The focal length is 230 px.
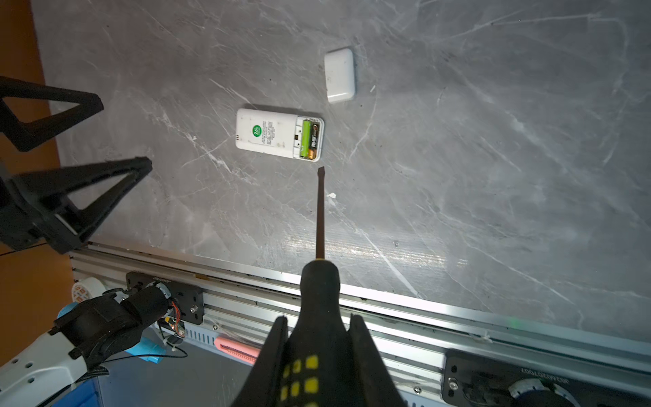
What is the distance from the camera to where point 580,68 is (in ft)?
0.709

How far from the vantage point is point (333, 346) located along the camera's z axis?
0.237 feet

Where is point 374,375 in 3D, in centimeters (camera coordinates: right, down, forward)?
(1.6, 4.6, 6.3)

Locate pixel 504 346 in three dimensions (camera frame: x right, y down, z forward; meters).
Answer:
(0.233, 0.174, 0.285)

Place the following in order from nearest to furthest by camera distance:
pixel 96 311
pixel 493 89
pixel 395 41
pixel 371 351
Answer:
1. pixel 371 351
2. pixel 493 89
3. pixel 395 41
4. pixel 96 311

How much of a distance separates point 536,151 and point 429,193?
0.355 feet

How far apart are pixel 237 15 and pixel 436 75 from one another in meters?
0.276

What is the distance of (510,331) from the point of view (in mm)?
278

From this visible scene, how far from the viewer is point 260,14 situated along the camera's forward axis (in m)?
0.309

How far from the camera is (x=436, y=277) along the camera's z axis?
0.948 feet

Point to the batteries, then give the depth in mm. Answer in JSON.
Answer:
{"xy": [309, 139], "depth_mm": 301}

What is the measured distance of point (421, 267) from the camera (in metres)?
0.293

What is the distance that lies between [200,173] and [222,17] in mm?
221

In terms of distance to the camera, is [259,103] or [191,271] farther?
[191,271]

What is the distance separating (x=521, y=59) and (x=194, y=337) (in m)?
0.642

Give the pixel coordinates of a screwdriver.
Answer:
[320, 211]

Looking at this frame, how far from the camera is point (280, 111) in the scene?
1.056 ft

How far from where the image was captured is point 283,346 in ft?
0.261

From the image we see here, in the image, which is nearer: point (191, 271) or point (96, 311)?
point (96, 311)
